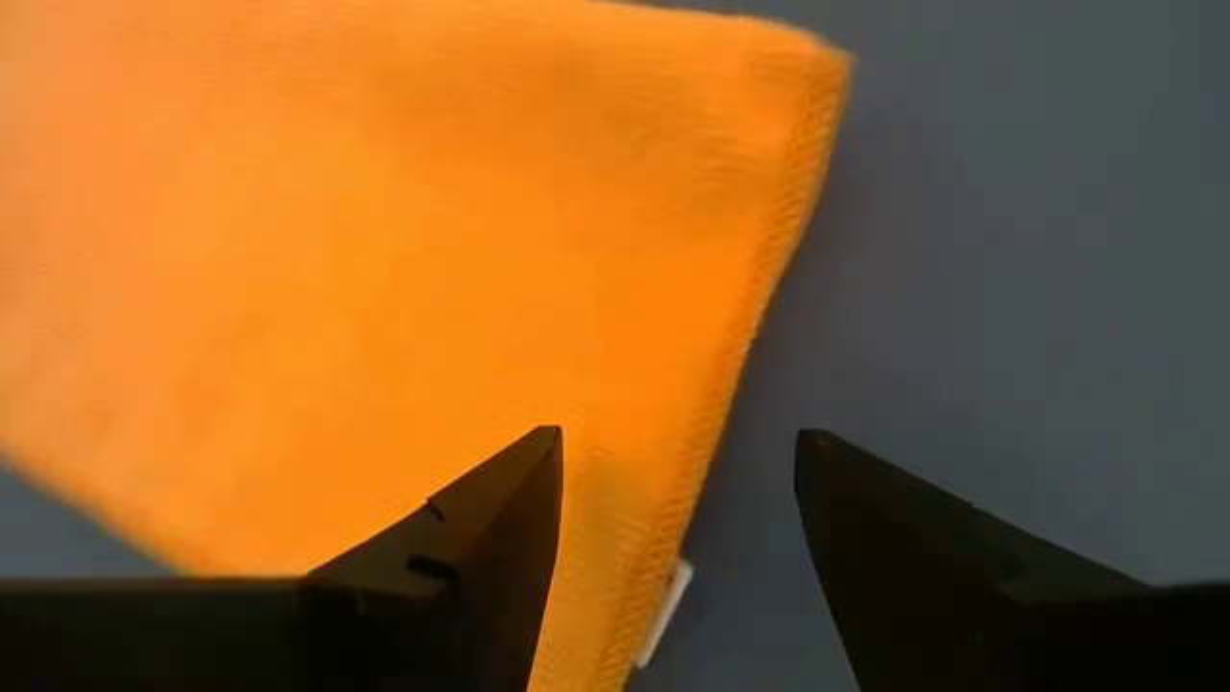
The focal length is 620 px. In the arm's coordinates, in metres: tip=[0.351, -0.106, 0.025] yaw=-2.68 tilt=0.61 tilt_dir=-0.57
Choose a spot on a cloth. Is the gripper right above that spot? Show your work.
Cloth: pixel (404, 223)
Going straight down, the gripper lands at: (698, 453)
Error right in the picture ≈ -0.071 m
Error up in the picture ≈ 0.055 m
Picture right, in the arm's axes = (cos(yaw), sin(yaw)) = (cos(-2.68), sin(-2.68)) = (-0.895, -0.445)
Picture up, in the arm's axes = (-sin(yaw), cos(yaw)) = (0.445, -0.895)
Move = error right × picture right + error up × picture up = -0.071 × (-0.895, -0.445) + 0.055 × (0.445, -0.895) = (0.088, -0.018) m
New position = tip + move = (0.351, -0.106) + (0.088, -0.018) = (0.439, -0.124) m
Length of the move = √(0.088² + (-0.018)²) = 0.090 m
Lined up (within 0.02 m)? 0.090 ≥ 0.02, so no
